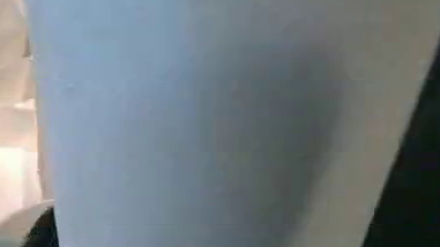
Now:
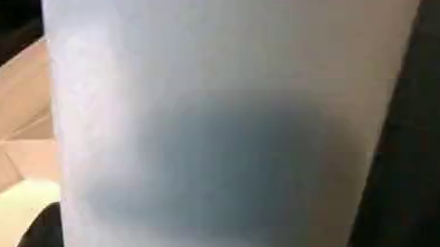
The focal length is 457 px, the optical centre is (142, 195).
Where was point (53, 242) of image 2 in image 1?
on the gripper
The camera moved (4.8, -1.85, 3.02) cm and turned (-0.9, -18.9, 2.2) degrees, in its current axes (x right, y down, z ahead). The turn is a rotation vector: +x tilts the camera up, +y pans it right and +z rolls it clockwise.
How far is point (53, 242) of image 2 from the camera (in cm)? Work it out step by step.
In image 1: it moves with the camera, so can't triangulate
Depth by eye: about 7.7 cm
